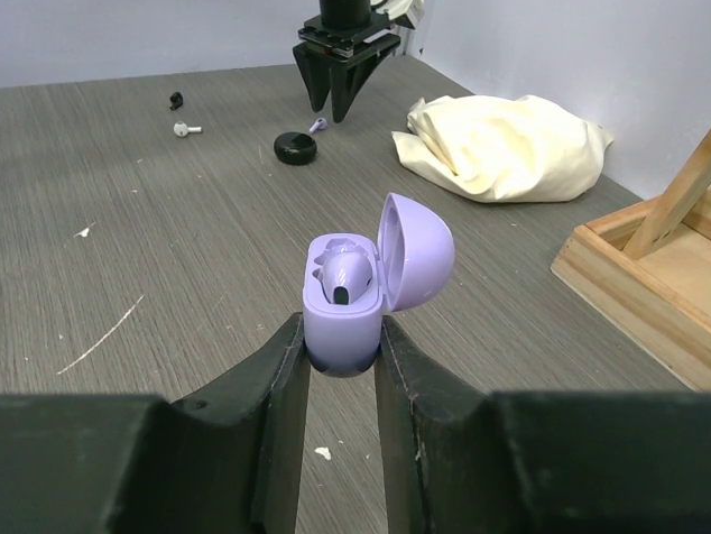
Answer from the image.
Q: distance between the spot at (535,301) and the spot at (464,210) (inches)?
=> Roughly 5.3 inches in a straight line.
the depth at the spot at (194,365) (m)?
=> 0.296 metres from the camera.
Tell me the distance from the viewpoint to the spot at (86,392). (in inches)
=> Around 10.7 inches.
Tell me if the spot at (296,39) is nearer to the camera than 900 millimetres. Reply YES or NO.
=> YES
